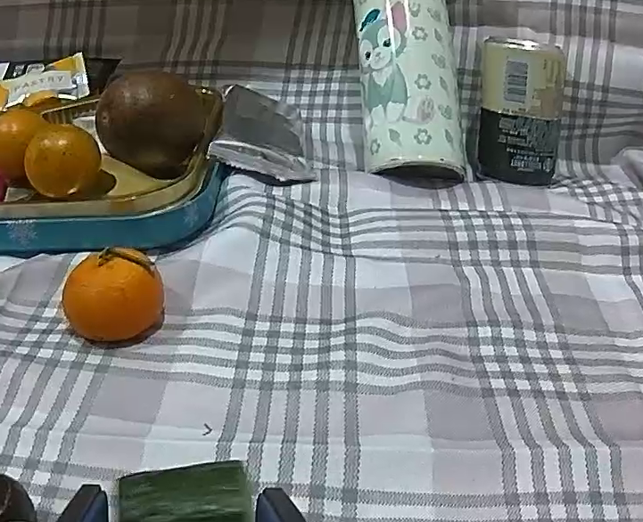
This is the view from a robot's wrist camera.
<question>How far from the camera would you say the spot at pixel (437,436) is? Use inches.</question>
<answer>About 9.3 inches.</answer>
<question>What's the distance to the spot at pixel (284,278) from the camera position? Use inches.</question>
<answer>About 12.5 inches.</answer>
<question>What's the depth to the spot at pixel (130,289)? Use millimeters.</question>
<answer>About 266 millimeters.</answer>
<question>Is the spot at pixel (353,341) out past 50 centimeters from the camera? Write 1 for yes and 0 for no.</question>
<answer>0</answer>
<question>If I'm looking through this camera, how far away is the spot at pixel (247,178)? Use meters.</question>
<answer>About 0.389 meters.</answer>
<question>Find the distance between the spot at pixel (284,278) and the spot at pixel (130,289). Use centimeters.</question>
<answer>About 8.0 centimeters.</answer>
